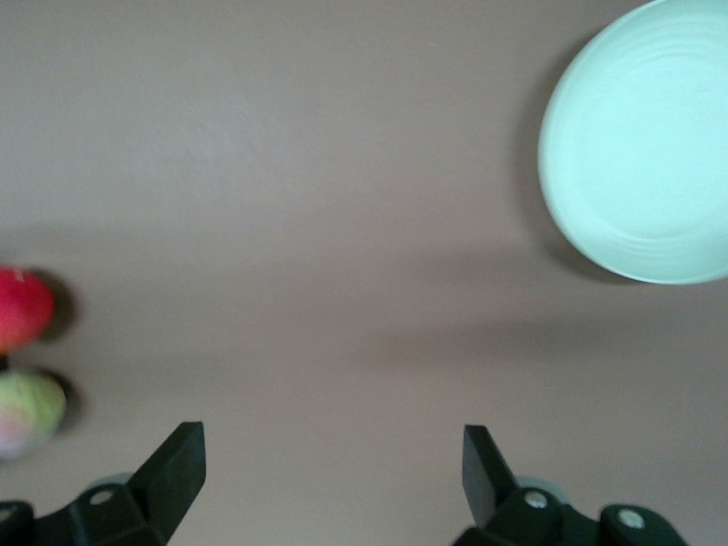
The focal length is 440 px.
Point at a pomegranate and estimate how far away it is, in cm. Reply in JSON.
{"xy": [21, 307], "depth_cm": 39.8}
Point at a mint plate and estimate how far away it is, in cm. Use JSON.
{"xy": [638, 159], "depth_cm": 37.1}
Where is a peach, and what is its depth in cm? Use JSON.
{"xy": [25, 412], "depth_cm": 41.8}
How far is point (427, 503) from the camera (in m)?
0.45
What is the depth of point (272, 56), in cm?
38.5
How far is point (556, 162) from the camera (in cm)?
37.5
